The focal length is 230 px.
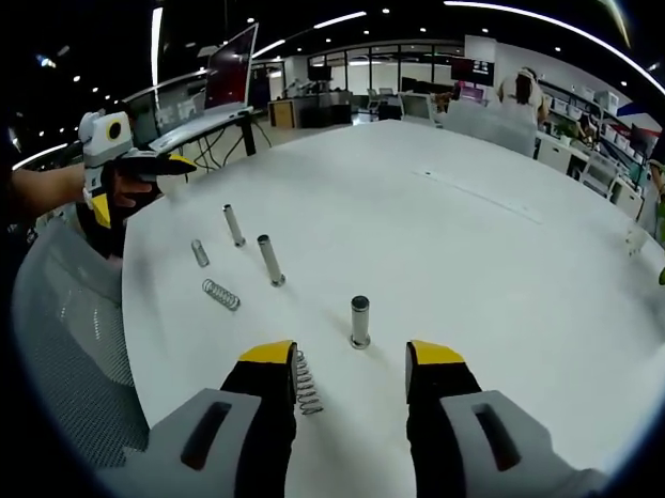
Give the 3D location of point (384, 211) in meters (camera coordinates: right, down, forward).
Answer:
(0.076, -0.056, 0.327)

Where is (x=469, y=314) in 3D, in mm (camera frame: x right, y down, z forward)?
(129, 63, 181)

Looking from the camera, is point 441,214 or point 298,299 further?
point 441,214

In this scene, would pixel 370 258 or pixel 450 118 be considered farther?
pixel 450 118

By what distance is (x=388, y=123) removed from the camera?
0.921 meters

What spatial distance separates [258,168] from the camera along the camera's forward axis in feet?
1.721

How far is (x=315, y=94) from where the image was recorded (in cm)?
439.7

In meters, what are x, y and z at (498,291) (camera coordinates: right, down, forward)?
(0.178, 0.047, 0.194)

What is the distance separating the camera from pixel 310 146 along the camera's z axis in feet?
2.089

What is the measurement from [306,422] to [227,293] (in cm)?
14.9

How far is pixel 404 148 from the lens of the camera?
58.4 cm

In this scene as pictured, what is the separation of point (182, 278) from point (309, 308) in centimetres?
17.9

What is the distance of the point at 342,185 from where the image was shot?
1.319 feet

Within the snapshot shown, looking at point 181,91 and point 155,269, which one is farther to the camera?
point 181,91

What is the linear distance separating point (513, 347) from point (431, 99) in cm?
241.2

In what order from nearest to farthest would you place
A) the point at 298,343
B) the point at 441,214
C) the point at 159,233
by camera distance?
the point at 298,343
the point at 441,214
the point at 159,233

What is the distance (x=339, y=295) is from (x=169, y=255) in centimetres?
27.1

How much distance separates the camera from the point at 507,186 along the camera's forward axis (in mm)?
389

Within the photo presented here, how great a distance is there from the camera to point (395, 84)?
177.16 inches

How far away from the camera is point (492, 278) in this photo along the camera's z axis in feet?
0.685

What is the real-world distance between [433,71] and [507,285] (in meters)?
6.151

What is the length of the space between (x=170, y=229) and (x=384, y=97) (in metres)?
5.599

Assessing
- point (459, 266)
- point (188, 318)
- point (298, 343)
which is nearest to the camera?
point (298, 343)
